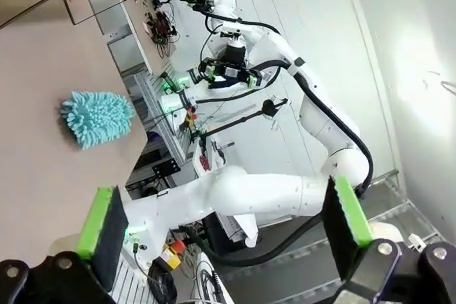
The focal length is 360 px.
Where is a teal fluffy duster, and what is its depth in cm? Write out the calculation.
Pixel: (98, 117)
Edge pixels: (91, 92), (107, 141)
Apparent span = √((107 − 91)² + (141 − 92)²) = 52 px
Actual span ≈ 10.7 cm
Distance = focal length × actual span / apparent span = 360 × 10.7 / 52 = 74.1 cm
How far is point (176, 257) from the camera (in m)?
1.081
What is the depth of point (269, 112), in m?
2.579
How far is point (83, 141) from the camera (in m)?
0.661
